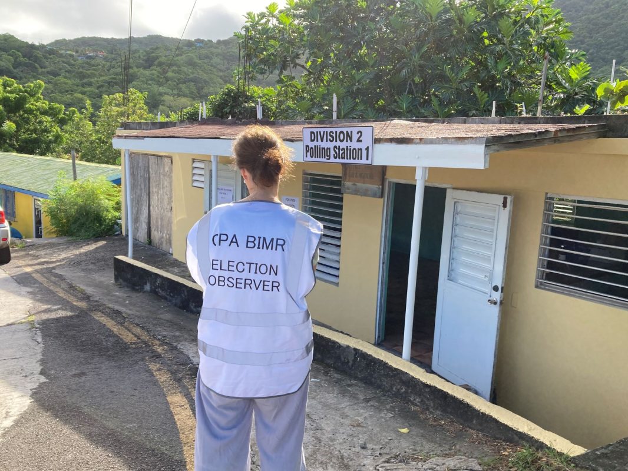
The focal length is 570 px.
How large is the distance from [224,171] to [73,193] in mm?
7166

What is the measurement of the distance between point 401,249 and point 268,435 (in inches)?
386

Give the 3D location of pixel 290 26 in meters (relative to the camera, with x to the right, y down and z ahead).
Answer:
(-0.78, -6.82, 18.47)

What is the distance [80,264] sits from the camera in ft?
36.1

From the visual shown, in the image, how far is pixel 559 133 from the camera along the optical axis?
3904mm

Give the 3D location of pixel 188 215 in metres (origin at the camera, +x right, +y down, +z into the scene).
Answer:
(-2.31, -0.36, 10.38)

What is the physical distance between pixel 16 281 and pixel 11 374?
4.87 meters

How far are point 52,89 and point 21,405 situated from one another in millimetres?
44979

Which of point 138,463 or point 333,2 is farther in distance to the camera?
point 333,2

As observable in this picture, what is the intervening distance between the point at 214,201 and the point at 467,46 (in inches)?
373

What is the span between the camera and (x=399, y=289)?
8945mm

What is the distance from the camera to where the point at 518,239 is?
4930 mm

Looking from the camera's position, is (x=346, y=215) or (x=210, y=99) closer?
(x=346, y=215)

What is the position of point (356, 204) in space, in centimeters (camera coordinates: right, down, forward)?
(50, -36, 667)

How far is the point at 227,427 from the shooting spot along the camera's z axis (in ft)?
7.32

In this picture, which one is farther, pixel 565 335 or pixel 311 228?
pixel 565 335

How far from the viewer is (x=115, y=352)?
17.6 feet

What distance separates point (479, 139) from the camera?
3.71 m

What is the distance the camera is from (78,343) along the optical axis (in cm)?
562

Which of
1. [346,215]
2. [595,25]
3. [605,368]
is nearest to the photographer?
[605,368]

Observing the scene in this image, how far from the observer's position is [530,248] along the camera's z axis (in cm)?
484

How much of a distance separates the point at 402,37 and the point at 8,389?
13931 mm

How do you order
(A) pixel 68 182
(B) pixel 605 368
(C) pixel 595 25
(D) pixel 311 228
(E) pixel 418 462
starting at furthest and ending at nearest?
(C) pixel 595 25 → (A) pixel 68 182 → (B) pixel 605 368 → (E) pixel 418 462 → (D) pixel 311 228
